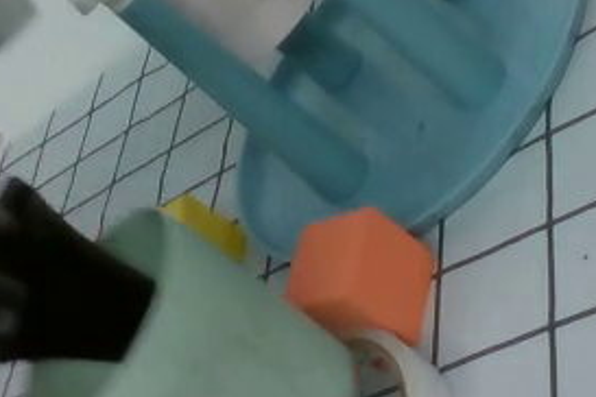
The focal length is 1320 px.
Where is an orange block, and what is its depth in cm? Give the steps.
Position in the image: (361, 269)
Edge pixels: (293, 259), (428, 284)
Apparent size = √((428 - 293)² + (284 - 259)²) = 137 px
Actual size ≈ 4.4 cm
Distance = focal length · actual size / apparent size = 1320 · 4.4 / 137 = 42.4 cm
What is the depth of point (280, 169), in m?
0.520
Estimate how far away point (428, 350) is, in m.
0.409
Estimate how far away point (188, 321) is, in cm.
34.2
